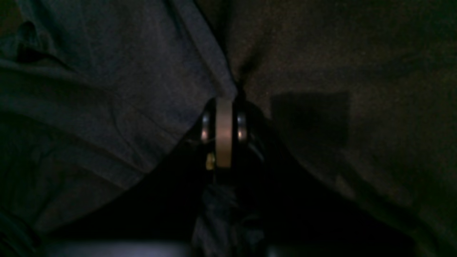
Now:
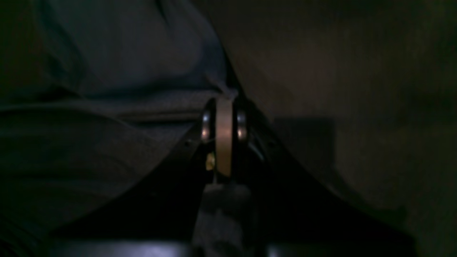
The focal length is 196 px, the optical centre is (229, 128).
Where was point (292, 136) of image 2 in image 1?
[288, 98]
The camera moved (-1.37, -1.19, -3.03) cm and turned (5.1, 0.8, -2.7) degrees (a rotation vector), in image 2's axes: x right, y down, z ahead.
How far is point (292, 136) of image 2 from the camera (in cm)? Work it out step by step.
In image 1: (288, 98)
Lens distortion: small
Corrected for the turn = (288, 98) rotated by (-5.1, -0.8, 2.7) degrees = (285, 118)
Shift in y = 118 - 136 = -18 px
Pixels from centre = 118 - 128 = -10 px
Depth = (focal length * move down - pixels from centre * move ahead) / shift = (196 * (-1.19) - (-10) * (-3.03)) / (-18) = (-233.24 - 30.3) / (-18) = -263.54 / (-18) = 14.6 cm
